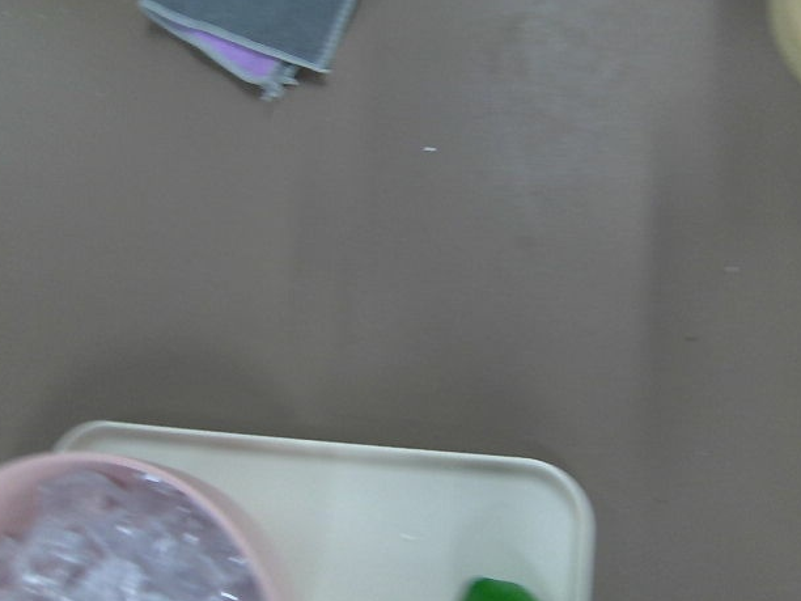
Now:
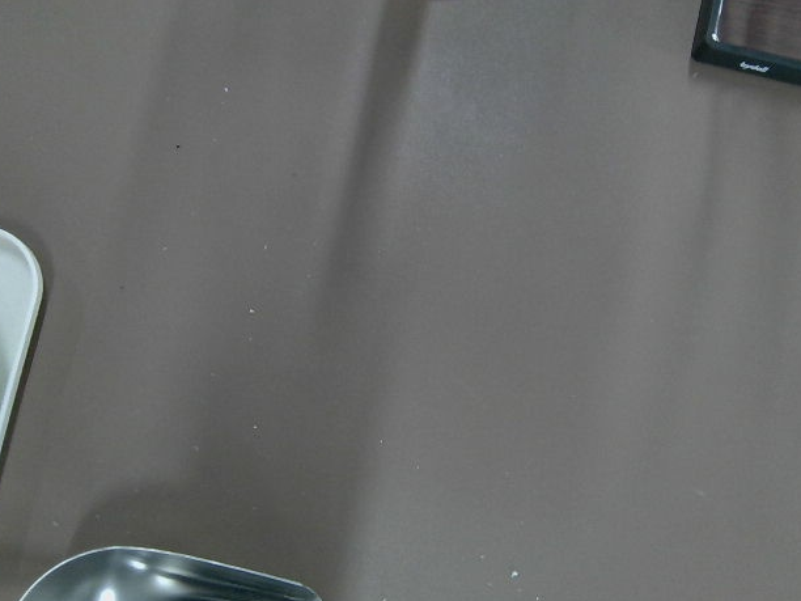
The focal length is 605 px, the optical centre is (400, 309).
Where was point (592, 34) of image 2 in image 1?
out of view
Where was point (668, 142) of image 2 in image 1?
out of view
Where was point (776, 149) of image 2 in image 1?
out of view
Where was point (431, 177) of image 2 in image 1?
out of view
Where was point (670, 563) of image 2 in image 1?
out of view
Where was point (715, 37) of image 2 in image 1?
out of view
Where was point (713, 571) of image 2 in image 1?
out of view
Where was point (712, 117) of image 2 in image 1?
out of view
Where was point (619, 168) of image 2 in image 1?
out of view
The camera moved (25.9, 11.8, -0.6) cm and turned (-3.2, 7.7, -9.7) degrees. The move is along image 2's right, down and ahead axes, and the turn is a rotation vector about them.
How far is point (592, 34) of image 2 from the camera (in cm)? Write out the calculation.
Same point in image 1: out of view, so can't triangulate
Depth by eye ≈ 35.4 cm
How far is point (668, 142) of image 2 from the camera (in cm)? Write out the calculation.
Same point in image 1: out of view, so can't triangulate
Depth by eye ≈ 34.7 cm
